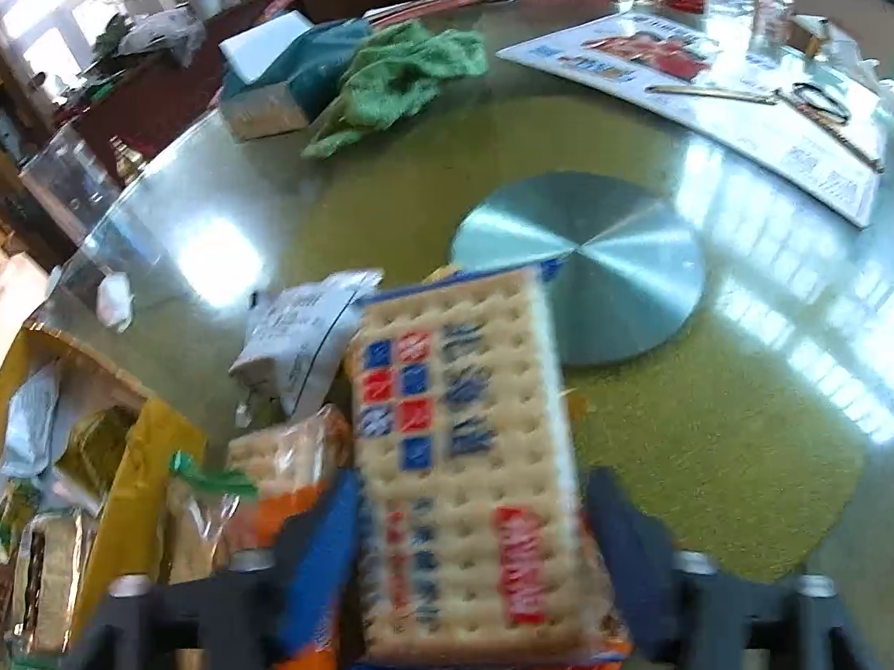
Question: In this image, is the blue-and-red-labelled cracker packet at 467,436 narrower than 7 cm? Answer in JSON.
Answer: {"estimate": true}

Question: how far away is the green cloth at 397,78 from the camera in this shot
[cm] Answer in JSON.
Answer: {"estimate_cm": 26.3}

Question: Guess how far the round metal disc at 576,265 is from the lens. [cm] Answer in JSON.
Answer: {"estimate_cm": 19.0}

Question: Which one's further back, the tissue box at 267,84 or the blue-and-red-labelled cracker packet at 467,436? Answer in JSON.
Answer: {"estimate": "tissue box"}

